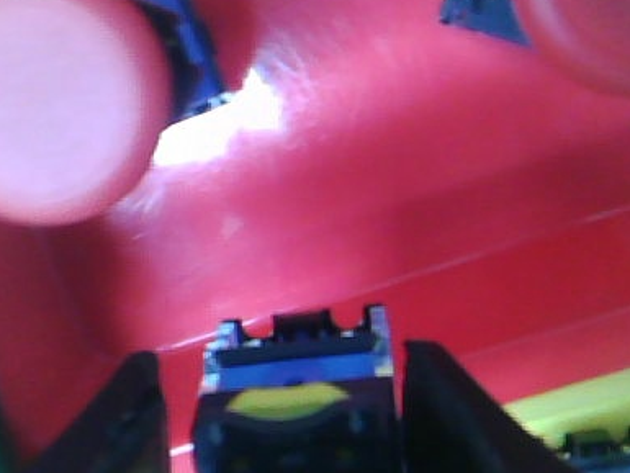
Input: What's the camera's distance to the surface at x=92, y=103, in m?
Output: 0.115 m
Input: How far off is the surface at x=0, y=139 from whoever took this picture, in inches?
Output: 4.6 in
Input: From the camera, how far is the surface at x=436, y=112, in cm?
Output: 19.3 cm
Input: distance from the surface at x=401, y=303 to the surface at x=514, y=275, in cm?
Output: 2.7 cm
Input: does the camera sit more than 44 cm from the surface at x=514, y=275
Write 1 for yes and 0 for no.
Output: 0
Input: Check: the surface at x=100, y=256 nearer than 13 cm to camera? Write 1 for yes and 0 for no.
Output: 0
